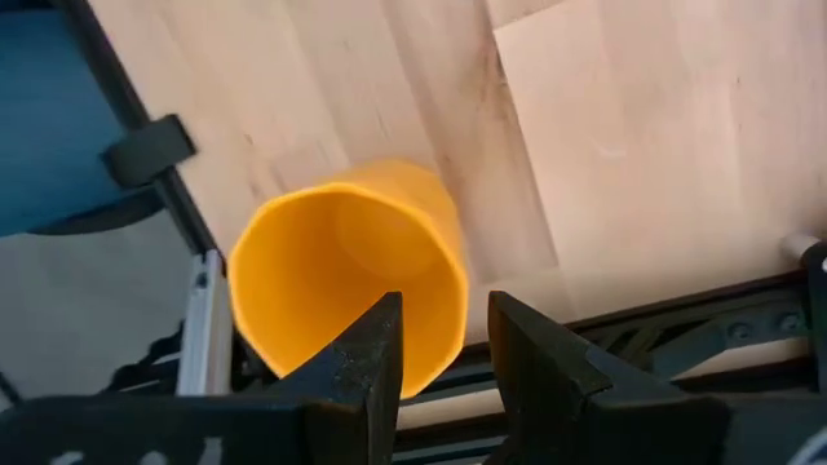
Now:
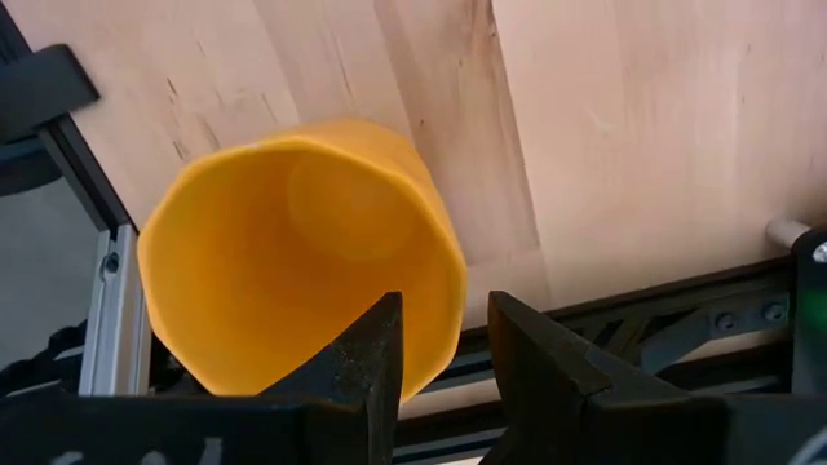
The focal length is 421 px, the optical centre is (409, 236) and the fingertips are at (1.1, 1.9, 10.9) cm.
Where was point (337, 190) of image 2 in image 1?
[374, 222]
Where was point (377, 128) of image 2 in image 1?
[409, 166]
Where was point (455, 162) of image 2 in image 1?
[476, 191]
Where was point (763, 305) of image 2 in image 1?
[777, 316]
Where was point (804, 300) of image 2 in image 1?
[819, 311]
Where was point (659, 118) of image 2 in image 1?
[660, 145]
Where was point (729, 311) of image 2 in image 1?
[742, 322]
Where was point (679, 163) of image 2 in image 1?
[683, 184]
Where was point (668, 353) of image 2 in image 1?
[682, 361]
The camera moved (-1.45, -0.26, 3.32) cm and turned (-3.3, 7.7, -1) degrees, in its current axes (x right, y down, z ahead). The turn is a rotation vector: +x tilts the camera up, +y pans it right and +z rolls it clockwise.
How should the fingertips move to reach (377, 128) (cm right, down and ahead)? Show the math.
Match in image 1: (409, 166)
Lens distortion: small
Without the rotation = (409, 166) rotated by (3.3, -7.7, 1) degrees = (353, 140)
Parallax in x = 353 - 377 = -24 px
Pixels from centre = 353 - 409 = -56 px
Depth = (focal length * move right - pixels from centre * move ahead) / parallax = (421 * (-1.45) - (-56) * 3.32) / (-24) = (-610.45 - (-185.92)) / (-24) = -424.53 / (-24) = 17.7 cm
Right of the camera = (x - centre x) * depth / focal length = (377 - 409) * 17.7 / 421 = -1.3 cm
Down from the camera = (y - centre y) * depth / focal length = (128 - 236) * 17.7 / 421 = -4.5 cm
Offset = (right, down, depth) - fingertips = (-1.3, -4.5, 17.7) - (1.1, 1.9, 10.9) = (-2.4, -6.4, 6.8) cm
Between the fingers? no
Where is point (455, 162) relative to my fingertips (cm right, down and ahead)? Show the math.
Match in image 1: (476, 191)
Lens distortion: small
Without the rotation = (476, 191) rotated by (3.3, -7.7, 1) degrees = (420, 168)
Parallax in x = 420 - 455 = -35 px
Pixels from centre = 420 - 409 = 11 px
Depth = (focal length * move right - pixels from centre * move ahead) / parallax = (421 * (-1.45) - 11 * 3.32) / (-35) = (-610.45 - 36.52) / (-35) = -646.97 / (-35) = 18.5 cm
Right of the camera = (x - centre x) * depth / focal length = (455 - 409) * 18.5 / 421 = 2.0 cm
Down from the camera = (y - centre y) * depth / focal length = (162 - 236) * 18.5 / 421 = -3.3 cm
Offset = (right, down, depth) - fingertips = (2.0, -3.3, 18.5) - (1.1, 1.9, 10.9) = (0.9, -5.2, 7.6) cm
Between the fingers? no
